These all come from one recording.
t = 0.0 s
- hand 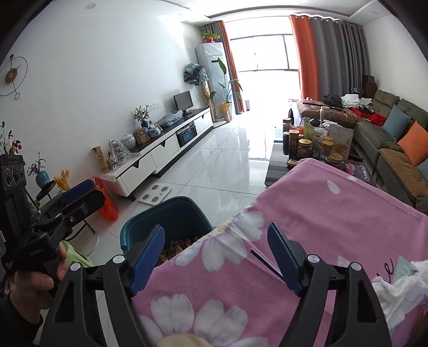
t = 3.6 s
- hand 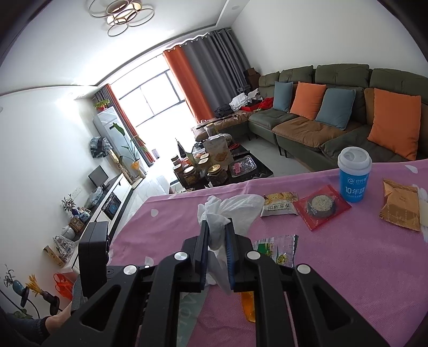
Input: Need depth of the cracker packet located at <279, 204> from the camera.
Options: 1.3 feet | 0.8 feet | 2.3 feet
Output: 0.8 feet
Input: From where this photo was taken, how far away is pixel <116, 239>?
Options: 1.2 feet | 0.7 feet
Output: 1.2 feet
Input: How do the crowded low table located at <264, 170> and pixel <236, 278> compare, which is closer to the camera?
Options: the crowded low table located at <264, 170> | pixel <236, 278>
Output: pixel <236, 278>
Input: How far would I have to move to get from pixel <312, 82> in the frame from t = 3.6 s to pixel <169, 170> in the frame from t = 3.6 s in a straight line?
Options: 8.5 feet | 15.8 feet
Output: 8.5 feet
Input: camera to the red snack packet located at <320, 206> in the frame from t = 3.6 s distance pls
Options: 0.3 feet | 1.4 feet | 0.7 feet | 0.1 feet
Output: 0.7 feet
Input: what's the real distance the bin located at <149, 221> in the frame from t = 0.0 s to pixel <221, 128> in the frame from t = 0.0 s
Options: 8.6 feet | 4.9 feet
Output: 8.6 feet
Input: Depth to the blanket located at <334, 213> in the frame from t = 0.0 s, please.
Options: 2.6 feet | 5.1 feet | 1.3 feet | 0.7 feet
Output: 0.7 feet
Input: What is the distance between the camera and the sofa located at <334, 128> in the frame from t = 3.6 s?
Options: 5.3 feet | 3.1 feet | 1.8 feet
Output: 3.1 feet
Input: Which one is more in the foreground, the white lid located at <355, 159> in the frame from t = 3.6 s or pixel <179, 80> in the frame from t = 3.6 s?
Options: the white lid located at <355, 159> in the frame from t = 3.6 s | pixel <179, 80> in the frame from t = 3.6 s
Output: the white lid located at <355, 159> in the frame from t = 3.6 s
